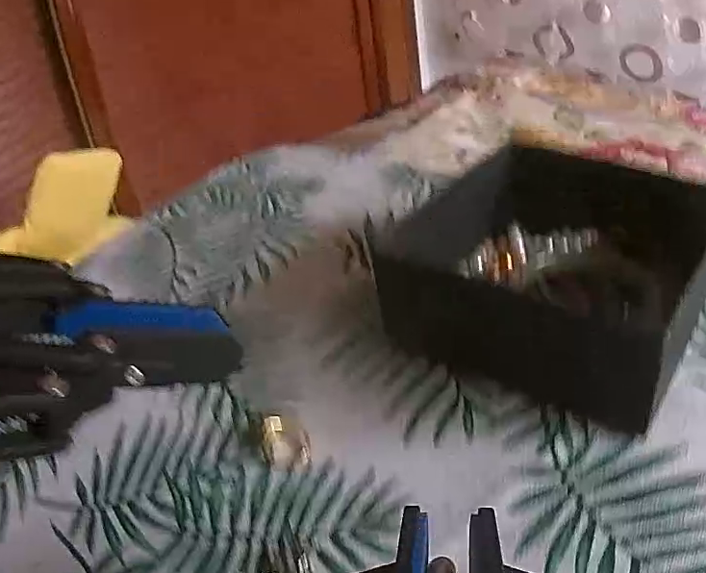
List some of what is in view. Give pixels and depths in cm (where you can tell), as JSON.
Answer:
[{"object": "black open box", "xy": [518, 348], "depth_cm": 22.0}, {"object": "gold ring", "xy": [284, 439]}, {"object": "yellow cloth", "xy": [65, 205], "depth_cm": 63.5}]

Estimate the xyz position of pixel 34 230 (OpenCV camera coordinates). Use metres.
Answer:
(-0.369, -0.077, 0.612)

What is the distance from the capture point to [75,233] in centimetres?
66.2

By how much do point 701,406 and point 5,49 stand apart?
970 millimetres

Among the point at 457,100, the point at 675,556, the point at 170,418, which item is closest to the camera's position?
the point at 675,556

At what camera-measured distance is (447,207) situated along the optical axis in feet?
0.920

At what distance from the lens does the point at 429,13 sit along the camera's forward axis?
7.190 ft

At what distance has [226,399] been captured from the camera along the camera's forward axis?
27.2cm

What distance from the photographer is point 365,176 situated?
0.434m

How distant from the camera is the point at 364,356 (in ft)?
0.903

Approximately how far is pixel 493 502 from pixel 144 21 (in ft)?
3.186

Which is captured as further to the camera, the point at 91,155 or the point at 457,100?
the point at 457,100

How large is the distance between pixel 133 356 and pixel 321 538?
9.5 cm

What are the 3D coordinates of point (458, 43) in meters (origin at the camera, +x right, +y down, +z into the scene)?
(0.379, -0.973, 2.190)

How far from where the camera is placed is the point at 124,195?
3.189 ft

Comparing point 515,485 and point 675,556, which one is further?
point 515,485

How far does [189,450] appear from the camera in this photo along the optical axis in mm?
250

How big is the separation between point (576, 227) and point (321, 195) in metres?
0.187
